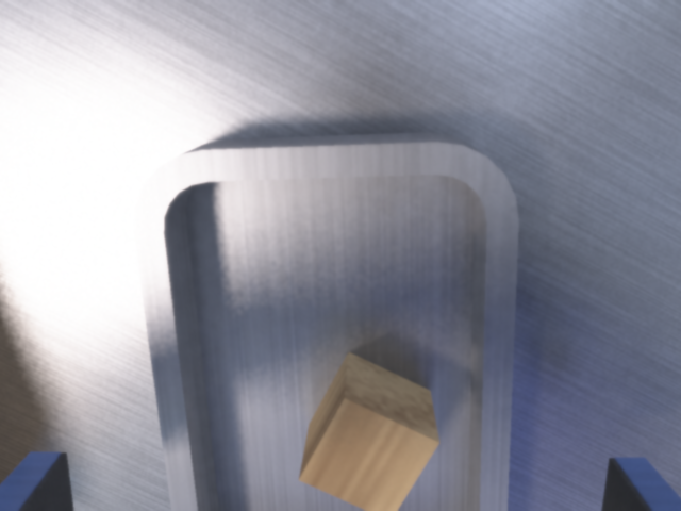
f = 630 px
Question: how about the tray located at x=320, y=296, is it farther than 10cm from the camera
Answer: yes

Question: What depth does the camera see pixel x=223, y=376 at? Roughly is fine.
Answer: roughly 14cm

Question: Check whether the distance from the camera to pixel x=664, y=113 exceeds 30cm.
Answer: no

Question: Need the farther of pixel x=3, y=331 and pixel x=535, y=69 from the camera.
Answer: pixel x=3, y=331

Question: Please report the distance between the lens and the cube located at x=369, y=437. Roughly is fine.
Answer: roughly 12cm

Question: Compute the norm of the vector from the cube located at x=369, y=437 to the tray located at x=320, y=296. Roughly is fine.
Answer: roughly 3cm

Question: I need the actual distance from pixel x=664, y=113 to pixel x=535, y=69, not the on-screen one. Roughly is fine.
Answer: roughly 3cm

Question: Tell me the distance from the camera to pixel x=314, y=98. Roughly is fine.
Answer: roughly 12cm

